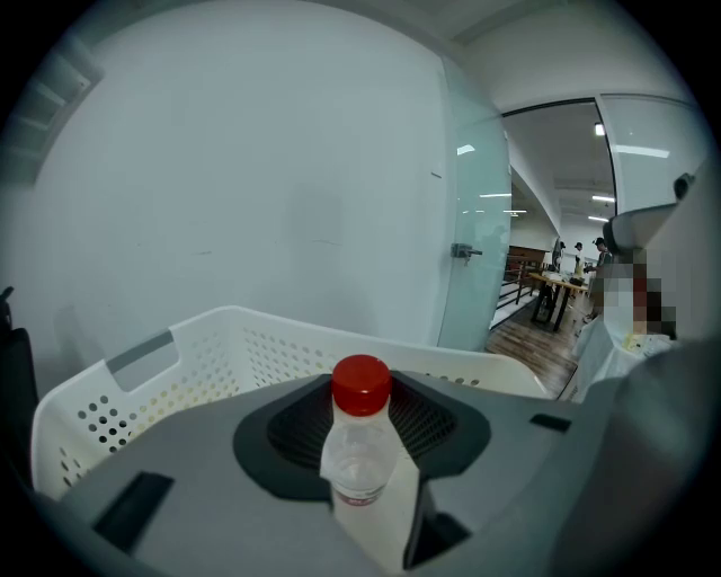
What is the distance between the camera and the spot at pixel <435, 242>? Measure in cm. Answer in JSON.
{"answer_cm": 91.9}
What is the distance between the camera and the spot at pixel <505, 292>? Measure in cm. Answer in JSON.
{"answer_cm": 284.5}
What is the distance between the camera and the spot at pixel <402, 278>? Measure in cm. Answer in JSON.
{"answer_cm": 87.4}
What is the distance between the camera and the spot at pixel <349, 317>? Measure in cm. Answer in JSON.
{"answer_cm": 78.8}
What is the distance between the camera and the spot at pixel <306, 347>? Measure in cm. Answer in JSON.
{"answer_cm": 17.4}
What is the distance between the camera and the spot at pixel <392, 272>? Measure in cm. Answer in JSON.
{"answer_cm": 83.5}
Give me the range from the camera to the spot at pixel <508, 227>. Measure in cm. Answer in JSON.
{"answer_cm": 118.0}
